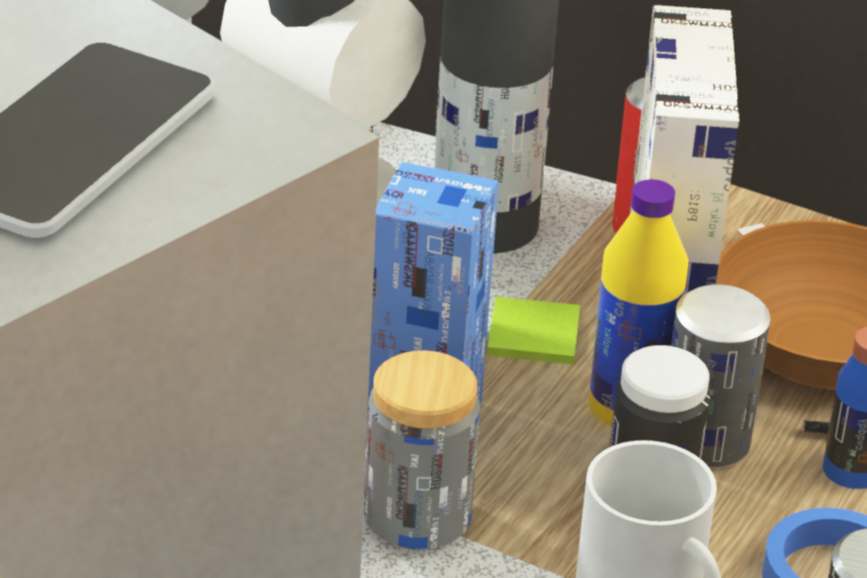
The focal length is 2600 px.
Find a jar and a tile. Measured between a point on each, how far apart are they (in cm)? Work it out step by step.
Jar: pixel (421, 450), depth ≈ 172.7 cm
Tile: pixel (534, 330), depth ≈ 198.4 cm
Gap across the image ≈ 11.4 cm
Depth gap = 198.4 - 172.7 = 25.7 cm
Distance = sqrt(gap across the image^2 + depth gap^2) = sqrt(11.4^2 + 25.7^2) = 28.1 cm
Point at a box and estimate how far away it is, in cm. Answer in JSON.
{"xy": [433, 267], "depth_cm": 177.5}
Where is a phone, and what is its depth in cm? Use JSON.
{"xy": [88, 131], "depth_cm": 126.9}
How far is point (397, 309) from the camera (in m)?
1.80
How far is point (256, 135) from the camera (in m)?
1.29
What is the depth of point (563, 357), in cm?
196.2
